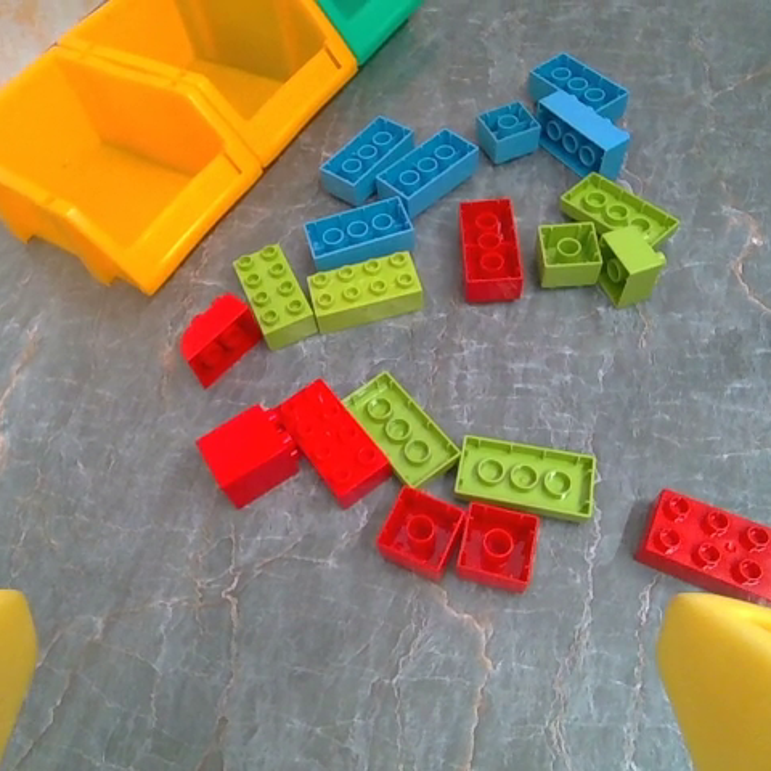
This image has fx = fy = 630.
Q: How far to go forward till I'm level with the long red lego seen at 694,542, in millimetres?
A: 152 mm
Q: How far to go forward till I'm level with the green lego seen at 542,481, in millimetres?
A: 191 mm
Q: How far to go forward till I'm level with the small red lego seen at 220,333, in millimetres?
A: 264 mm
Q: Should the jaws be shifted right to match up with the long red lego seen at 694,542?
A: Yes
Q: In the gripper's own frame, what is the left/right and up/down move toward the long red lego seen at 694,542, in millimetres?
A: 155 mm to the right / 110 mm down
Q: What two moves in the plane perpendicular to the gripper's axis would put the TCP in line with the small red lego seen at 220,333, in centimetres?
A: 7.0 cm to the left / 5.6 cm down
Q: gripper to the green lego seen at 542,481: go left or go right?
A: Right
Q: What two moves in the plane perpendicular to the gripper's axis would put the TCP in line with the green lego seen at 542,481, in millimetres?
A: 97 mm to the right / 105 mm down
